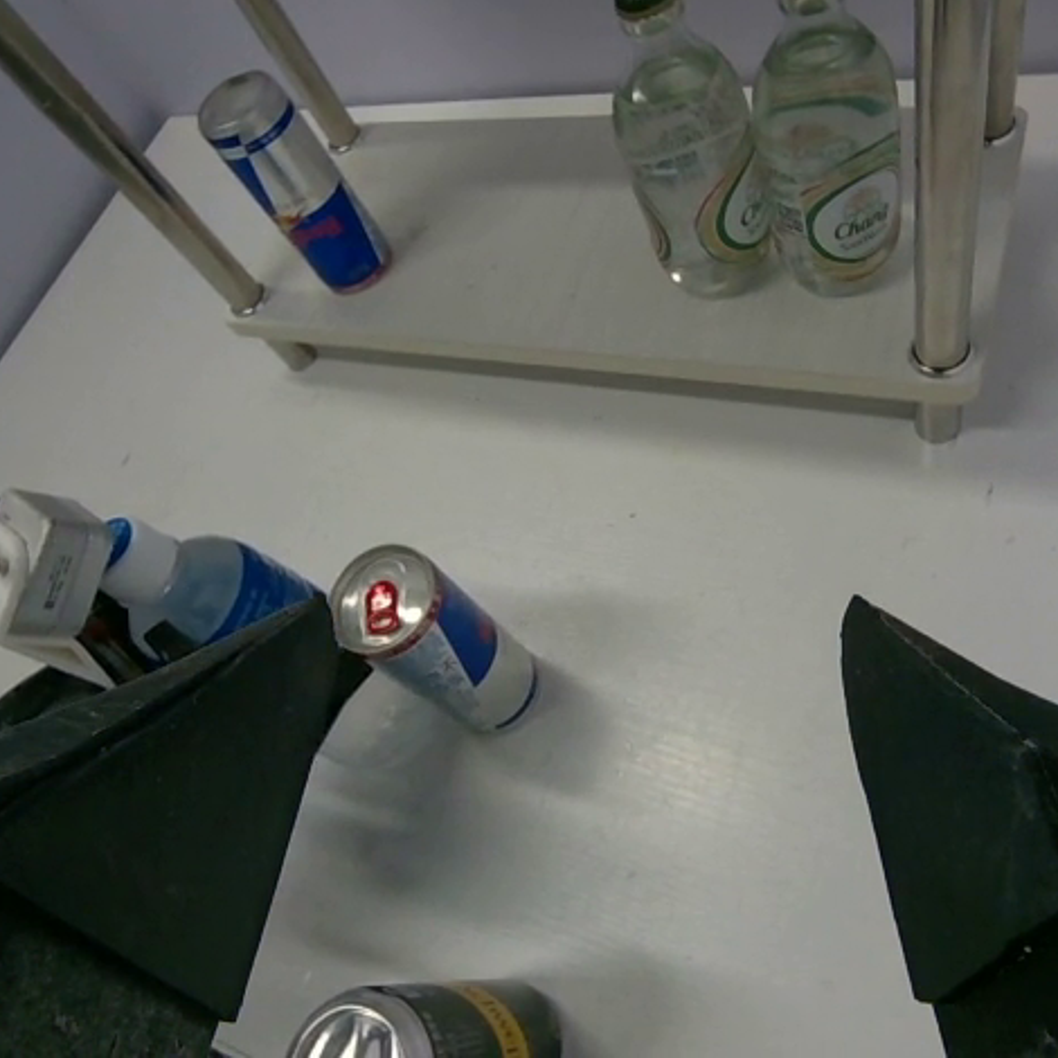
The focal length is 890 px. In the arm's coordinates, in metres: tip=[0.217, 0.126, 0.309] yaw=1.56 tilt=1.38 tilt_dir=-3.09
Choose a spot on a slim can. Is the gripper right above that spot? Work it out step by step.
Slim can: at (503, 1018)
Spot straight below the gripper: (808, 858)
Gap right in the image ≈ -0.116 m
Gap up in the image ≈ -0.064 m
Image right, in the arm's axes = (cos(yaw), sin(yaw)) = (cos(1.56), sin(1.56)) = (0.011, 1.000)
Image up, in the arm's axes = (-sin(yaw), cos(yaw)) = (-1.000, 0.011)
Move = gap right × image right + gap up × image up = -0.116 × (0.011, 1.000) + (-0.064) × (-1.000, 0.011) = (0.063, -0.117) m
New position = tip + move = (0.217, 0.126) + (0.063, -0.117) = (0.280, 0.009) m
Length of the move = √(0.063² + (-0.117)²) = 0.133 m
Lined up (within 0.02 m)? 0.133 ≥ 0.02, so no
